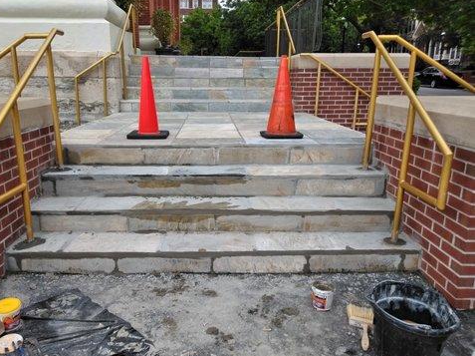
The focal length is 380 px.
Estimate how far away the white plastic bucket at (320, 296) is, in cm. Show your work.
Edge pixels: (322, 282), (322, 311)
Physical size ≈ 19.6 cm
Apparent size = 311 - 282 = 29 px
Depth = focal length × physical size / apparent size = 380 × 19.6 / 29 = 256.8 cm
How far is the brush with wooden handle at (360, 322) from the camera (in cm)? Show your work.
Edge pixels: (364, 306), (364, 350)
Physical size ≈ 27.8 cm
Apparent size = 350 - 306 = 44 px
Depth = focal length × physical size / apparent size = 380 × 27.8 / 44 = 240.1 cm
